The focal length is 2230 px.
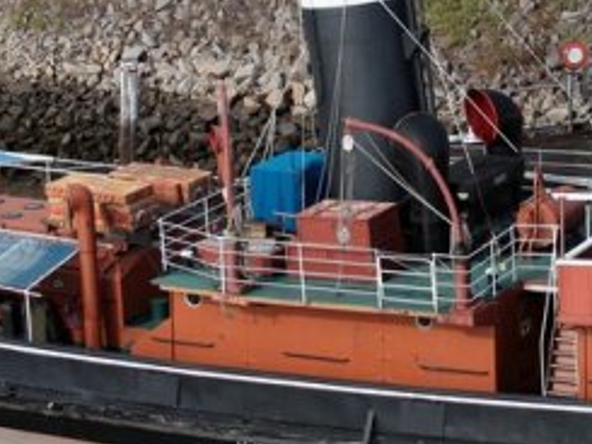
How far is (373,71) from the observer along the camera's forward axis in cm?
2245

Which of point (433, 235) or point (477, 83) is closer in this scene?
point (433, 235)

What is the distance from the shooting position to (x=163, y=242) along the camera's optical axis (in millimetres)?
22507

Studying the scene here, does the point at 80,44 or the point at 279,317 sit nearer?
the point at 279,317

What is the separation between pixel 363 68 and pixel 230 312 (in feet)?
9.12

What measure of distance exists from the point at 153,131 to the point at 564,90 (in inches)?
252

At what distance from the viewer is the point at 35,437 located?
76.6 feet

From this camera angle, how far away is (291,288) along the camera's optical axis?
22.0 metres

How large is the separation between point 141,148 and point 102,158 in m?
0.75

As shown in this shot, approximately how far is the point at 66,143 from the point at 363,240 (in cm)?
1463

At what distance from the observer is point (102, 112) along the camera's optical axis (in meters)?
36.2

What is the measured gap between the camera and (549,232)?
21.5 metres

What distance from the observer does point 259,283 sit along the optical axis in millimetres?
22188

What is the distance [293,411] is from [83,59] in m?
17.7

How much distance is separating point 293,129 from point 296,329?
1216cm

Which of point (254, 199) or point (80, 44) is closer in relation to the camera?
point (254, 199)

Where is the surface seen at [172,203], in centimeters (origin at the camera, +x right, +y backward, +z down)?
(-132, -2414, -20)

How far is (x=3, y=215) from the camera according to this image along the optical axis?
25074 millimetres

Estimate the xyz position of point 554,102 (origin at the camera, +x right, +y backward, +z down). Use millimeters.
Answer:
(3927, -33768, -1816)

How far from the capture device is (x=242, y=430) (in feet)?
71.1

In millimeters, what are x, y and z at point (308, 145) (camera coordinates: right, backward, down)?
(174, -32076, -1091)
